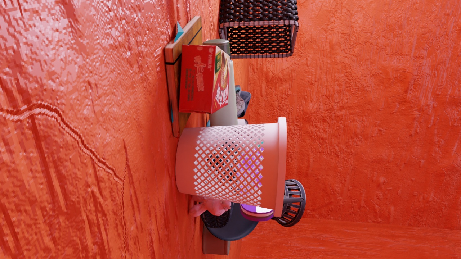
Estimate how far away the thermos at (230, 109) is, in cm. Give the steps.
Edge pixels: (217, 39), (224, 125)
Physical size across the line of sight ≈ 22.1 cm
Size in the image = √((224 − 217)² + (125 − 39)²) = 86 px
Focal length ≈ 330 px
Depth = focal length × physical size / size in the image = 330 × 22.1 / 86 = 84.8 cm
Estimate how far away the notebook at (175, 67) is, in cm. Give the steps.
Edge pixels: (195, 16), (175, 137)
Physical size across the line of sight ≈ 23.5 cm
Size in the image = √((195 − 175)² + (137 − 16)²) = 123 px
Depth = focal length × physical size / size in the image = 330 × 23.5 / 123 = 63.0 cm
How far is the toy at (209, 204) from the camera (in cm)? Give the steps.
Edge pixels: (190, 201), (230, 208)
Physical size across the line of sight ≈ 9.2 cm
Size in the image = √((230 − 190)² + (208 − 201)²) = 41 px
Depth = focal length × physical size / size in the image = 330 × 9.2 / 41 = 74.0 cm
